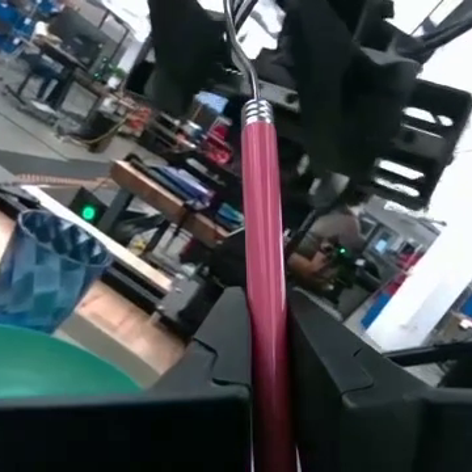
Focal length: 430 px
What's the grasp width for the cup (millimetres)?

74 mm

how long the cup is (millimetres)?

107 mm

